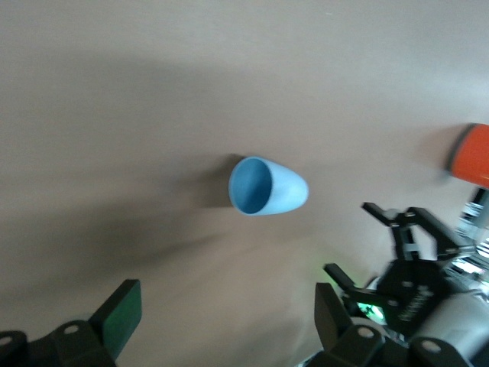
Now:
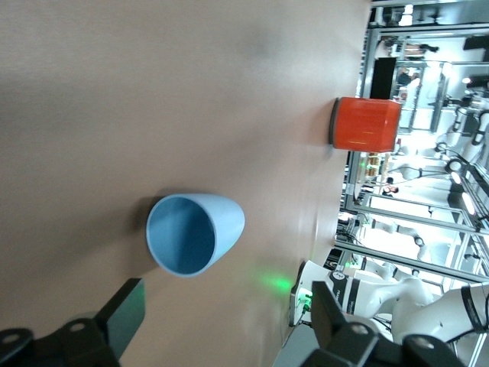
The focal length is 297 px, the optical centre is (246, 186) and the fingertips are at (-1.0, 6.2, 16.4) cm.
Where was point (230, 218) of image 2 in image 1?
[292, 187]
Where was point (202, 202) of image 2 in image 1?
[272, 167]
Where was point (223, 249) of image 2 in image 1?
[278, 207]
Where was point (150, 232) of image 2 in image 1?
[232, 178]
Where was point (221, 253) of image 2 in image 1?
[275, 208]
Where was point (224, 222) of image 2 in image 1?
[284, 187]
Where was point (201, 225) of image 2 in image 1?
[267, 183]
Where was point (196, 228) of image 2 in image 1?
[263, 185]
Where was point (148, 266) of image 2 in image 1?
[224, 202]
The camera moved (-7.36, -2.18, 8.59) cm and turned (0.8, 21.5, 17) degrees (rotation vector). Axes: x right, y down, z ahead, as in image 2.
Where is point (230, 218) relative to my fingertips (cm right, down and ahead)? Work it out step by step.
Same point in image 1: (292, 187)
Lens distortion: small
With the camera's turn undone = (292, 187) rotated by (-0.8, -21.5, -17) degrees = (180, 194)
Shift in x = 180 - 230 = -50 px
Pixels from centre = 180 - 246 = -66 px
Depth = (focal length * move right - pixels from centre * move ahead) / shift = (297 * (-7.36) - (-66) * 8.59) / (-50) = (-2185.92 - (-566.94)) / (-50) = -1618.98 / (-50) = 32.4 cm
Right of the camera = (x - centre x) * depth / focal length = (230 - 246) * 32.4 / 297 = -1.7 cm
Down from the camera = (y - centre y) * depth / focal length = (218 - 186) * 32.4 / 297 = 3.5 cm
From the fingertips = (right, down, depth) - fingertips = (-1.7, 3.5, 32.4) - (-1.0, 6.2, 16.4) = (-0.7, -2.7, 16.0) cm
Between the fingers? no
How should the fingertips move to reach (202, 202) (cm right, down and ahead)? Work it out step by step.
Same point in image 1: (272, 167)
Lens distortion: small
With the camera's turn undone = (272, 167) rotated by (-0.8, -21.5, -17) degrees = (153, 180)
Shift in x = 153 - 202 = -49 px
Pixels from centre = 153 - 246 = -93 px
Depth = (focal length * move right - pixels from centre * move ahead) / shift = (297 * (-7.36) - (-93) * 8.59) / (-49) = (-2185.92 - (-798.87)) / (-49) = -1387.05 / (-49) = 28.3 cm
Right of the camera = (x - centre x) * depth / focal length = (202 - 246) * 28.3 / 297 = -4.2 cm
Down from the camera = (y - centre y) * depth / focal length = (202 - 186) * 28.3 / 297 = 1.5 cm
From the fingertips = (right, down, depth) - fingertips = (-4.2, 1.5, 28.3) - (-1.0, 6.2, 16.4) = (-3.2, -4.7, 11.9) cm
Between the fingers? no
